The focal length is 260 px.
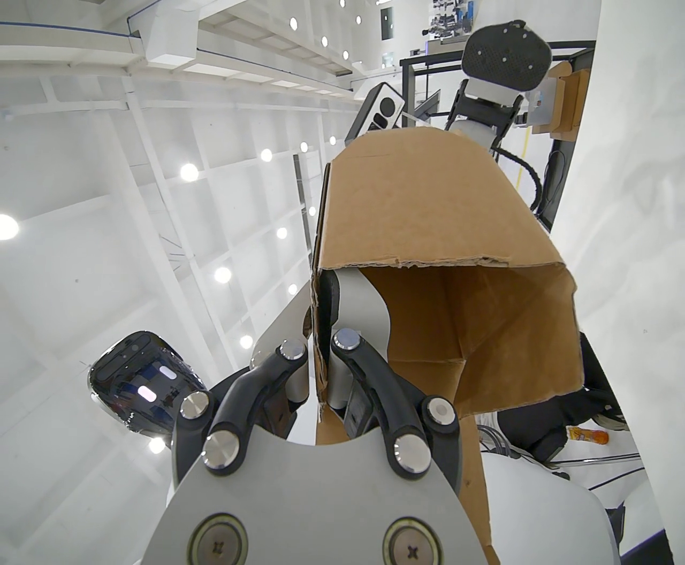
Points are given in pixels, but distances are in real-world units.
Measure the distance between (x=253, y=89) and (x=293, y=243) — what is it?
106.45 inches

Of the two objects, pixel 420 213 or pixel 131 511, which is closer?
pixel 420 213

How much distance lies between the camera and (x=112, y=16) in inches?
100.66

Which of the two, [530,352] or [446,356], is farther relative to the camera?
[446,356]

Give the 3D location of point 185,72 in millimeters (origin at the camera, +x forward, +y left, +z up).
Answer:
(3191, 1850, 2613)

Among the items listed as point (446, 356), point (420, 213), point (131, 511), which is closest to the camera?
point (420, 213)

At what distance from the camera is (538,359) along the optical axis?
0.350 feet

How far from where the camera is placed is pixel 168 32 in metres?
2.610

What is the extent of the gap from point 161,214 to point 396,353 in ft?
12.565

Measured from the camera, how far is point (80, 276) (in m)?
2.556

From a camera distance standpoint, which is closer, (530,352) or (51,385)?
(530,352)

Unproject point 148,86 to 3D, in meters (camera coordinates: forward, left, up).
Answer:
(3.007, 2.205, 2.297)

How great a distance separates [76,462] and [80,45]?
4202 millimetres

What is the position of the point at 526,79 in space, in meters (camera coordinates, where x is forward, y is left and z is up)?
(0.163, -0.139, 0.136)

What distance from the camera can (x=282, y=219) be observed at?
488.8 centimetres

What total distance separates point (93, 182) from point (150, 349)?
10.967 feet

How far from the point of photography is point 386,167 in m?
0.116

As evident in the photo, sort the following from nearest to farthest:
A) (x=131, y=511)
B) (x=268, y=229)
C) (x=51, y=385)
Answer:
(x=51, y=385) < (x=131, y=511) < (x=268, y=229)

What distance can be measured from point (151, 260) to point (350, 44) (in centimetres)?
546.6

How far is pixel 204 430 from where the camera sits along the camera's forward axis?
65 mm

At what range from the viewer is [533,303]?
11.0 cm

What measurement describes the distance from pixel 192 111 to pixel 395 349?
4.429 m

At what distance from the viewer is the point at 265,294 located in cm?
472.8
